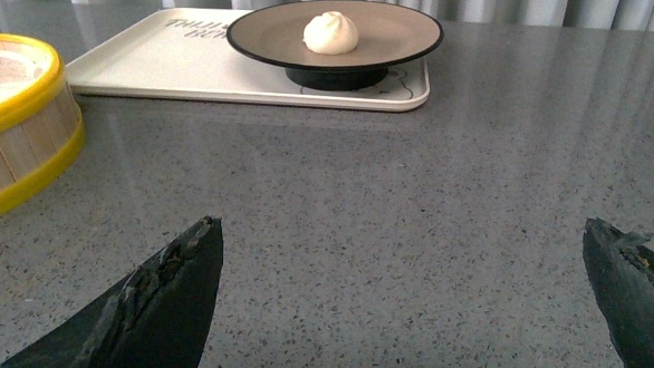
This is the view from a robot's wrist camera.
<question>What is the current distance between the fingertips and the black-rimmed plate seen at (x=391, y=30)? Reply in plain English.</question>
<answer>The distance from the fingertips to the black-rimmed plate seen at (x=391, y=30) is 44 centimetres.</answer>
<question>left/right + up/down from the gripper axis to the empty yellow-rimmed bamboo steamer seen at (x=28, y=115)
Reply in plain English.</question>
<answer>In the tool frame, pointing the fingers straight at the empty yellow-rimmed bamboo steamer seen at (x=28, y=115) calls for a shift of 23 centimetres to the left and 7 centimetres down.</answer>
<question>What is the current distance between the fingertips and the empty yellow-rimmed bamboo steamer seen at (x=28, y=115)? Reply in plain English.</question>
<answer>The distance from the fingertips to the empty yellow-rimmed bamboo steamer seen at (x=28, y=115) is 30 centimetres.</answer>
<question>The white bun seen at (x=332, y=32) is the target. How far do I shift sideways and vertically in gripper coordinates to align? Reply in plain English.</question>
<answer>Aligning the claw with the white bun seen at (x=332, y=32) in the tool frame takes 4 centimetres to the left and 7 centimetres down.</answer>
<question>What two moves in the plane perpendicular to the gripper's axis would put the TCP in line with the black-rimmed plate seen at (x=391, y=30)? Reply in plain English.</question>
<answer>The in-plane displacement from the gripper axis to the black-rimmed plate seen at (x=391, y=30) amounts to 3 centimetres to the right and 9 centimetres down.</answer>
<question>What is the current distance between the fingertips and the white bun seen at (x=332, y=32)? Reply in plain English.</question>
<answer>The distance from the fingertips to the white bun seen at (x=332, y=32) is 38 centimetres.</answer>
